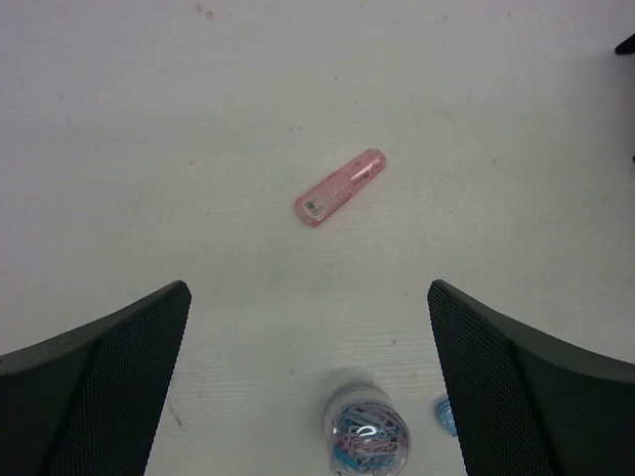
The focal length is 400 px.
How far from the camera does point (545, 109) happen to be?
0.347 metres

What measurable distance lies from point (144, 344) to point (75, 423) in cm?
3.4

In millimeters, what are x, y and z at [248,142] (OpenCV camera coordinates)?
(-58, -80, 337)

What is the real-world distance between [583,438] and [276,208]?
0.940 ft

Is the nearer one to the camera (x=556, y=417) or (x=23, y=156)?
(x=556, y=417)

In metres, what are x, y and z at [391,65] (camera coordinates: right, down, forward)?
(0.065, -0.151, 0.348)

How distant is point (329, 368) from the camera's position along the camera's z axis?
319 millimetres

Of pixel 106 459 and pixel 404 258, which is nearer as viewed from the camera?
pixel 106 459

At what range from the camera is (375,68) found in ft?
1.140

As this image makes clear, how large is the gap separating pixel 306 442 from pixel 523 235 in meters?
0.247

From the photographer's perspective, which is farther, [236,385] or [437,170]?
[437,170]

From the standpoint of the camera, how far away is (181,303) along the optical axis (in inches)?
5.78

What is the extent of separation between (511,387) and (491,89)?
32.9 cm

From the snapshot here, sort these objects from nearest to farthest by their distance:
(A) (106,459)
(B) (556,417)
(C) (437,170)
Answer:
(B) (556,417) < (A) (106,459) < (C) (437,170)

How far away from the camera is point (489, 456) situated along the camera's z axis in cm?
9.6

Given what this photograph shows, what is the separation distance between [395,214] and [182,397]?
22.6 cm

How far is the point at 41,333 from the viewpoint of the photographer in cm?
31.6

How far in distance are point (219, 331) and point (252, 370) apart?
1.60 inches

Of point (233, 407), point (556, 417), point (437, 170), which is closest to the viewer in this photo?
point (556, 417)

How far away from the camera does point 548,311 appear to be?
328 millimetres

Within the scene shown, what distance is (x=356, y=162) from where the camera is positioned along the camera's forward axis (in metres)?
0.328

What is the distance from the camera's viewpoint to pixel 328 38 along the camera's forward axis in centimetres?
34.9

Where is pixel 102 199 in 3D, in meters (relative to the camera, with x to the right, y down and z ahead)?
(-0.176, -0.032, 0.329)
